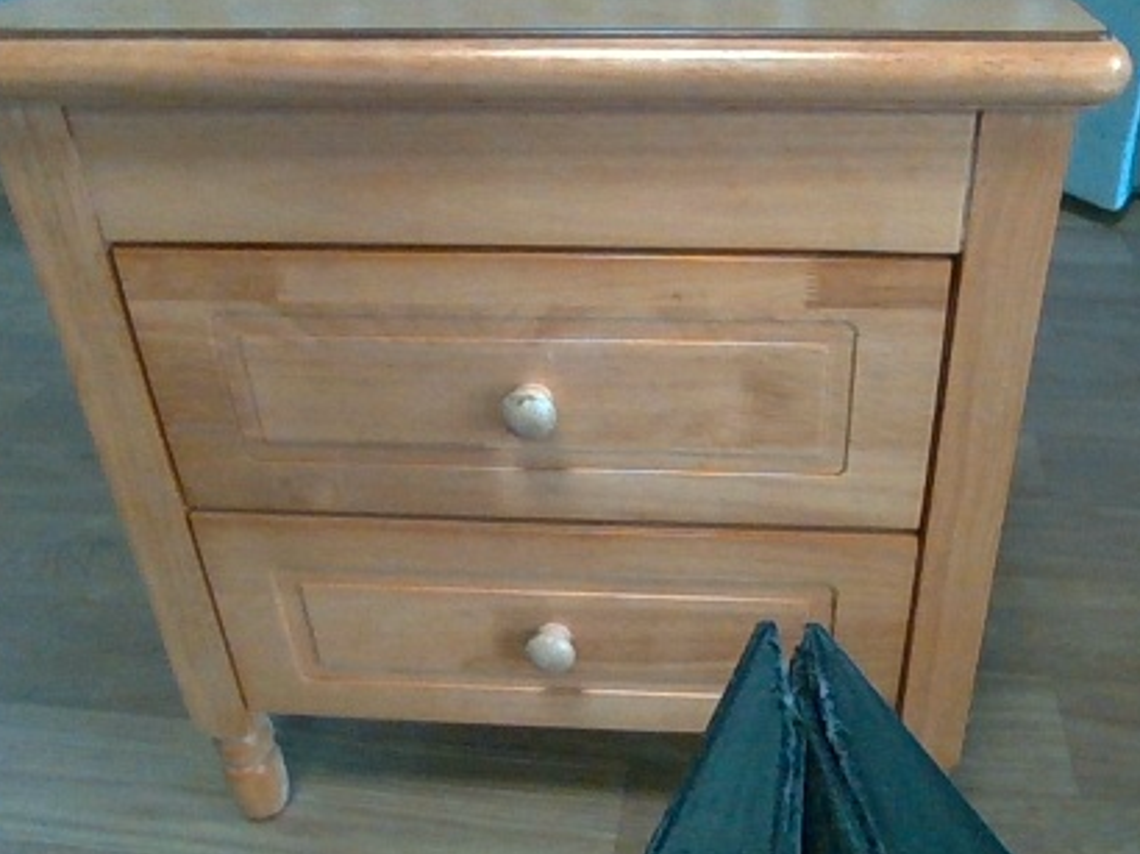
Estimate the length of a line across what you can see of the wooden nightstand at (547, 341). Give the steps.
Physical size ≈ 44.3 cm
Edges: (77, 379), (1038, 302)
Apparent size = √((1038 − 77)² + (379 − 302)²) = 964 px
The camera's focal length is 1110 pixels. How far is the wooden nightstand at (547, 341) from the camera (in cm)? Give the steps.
Distance = focal length × physical size ÷ apparent size = 1110 × 44.3 ÷ 964 = 51.0 cm
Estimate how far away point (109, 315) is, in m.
0.505
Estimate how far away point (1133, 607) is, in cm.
85.7
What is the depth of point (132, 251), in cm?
48.8
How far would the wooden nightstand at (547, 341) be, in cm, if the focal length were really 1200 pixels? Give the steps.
Distance = focal length × physical size ÷ apparent size = 1200 × 44.3 ÷ 964 = 55.1 cm
